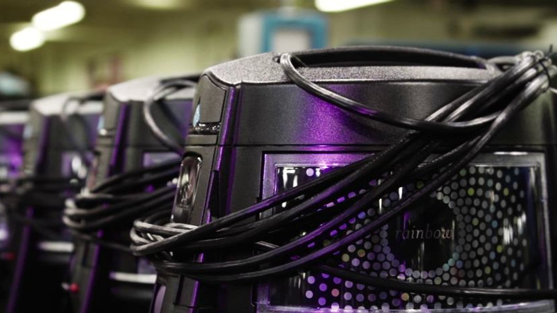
> The perforated grille panel located at (428, 240) — depth?
It's about 111.0 cm away.
> Camera-to-black carrying handle located at (388, 56) range?
Approximately 120.5 cm.
> Please report the distance between the lens and the black vacuum cleaner located at (374, 279).
About 109.1 cm from the camera.
> How far is the black carrying handle located at (388, 56) located from the black vacuum cleaner located at (374, 279)?
My estimate is 20.6 cm.
> So how far away from us is the spot at pixel (207, 114) in this picture?
Its depth is about 119.1 cm.
